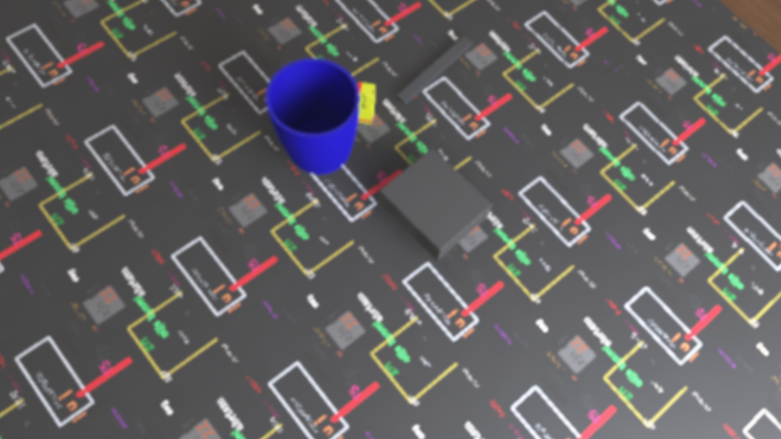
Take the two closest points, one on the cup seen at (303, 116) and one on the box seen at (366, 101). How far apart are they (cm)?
0.9
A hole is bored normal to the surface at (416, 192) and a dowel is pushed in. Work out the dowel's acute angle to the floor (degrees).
90
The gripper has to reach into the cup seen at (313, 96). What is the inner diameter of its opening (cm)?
7.8
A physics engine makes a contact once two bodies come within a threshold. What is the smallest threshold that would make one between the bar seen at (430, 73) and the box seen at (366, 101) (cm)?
3.1
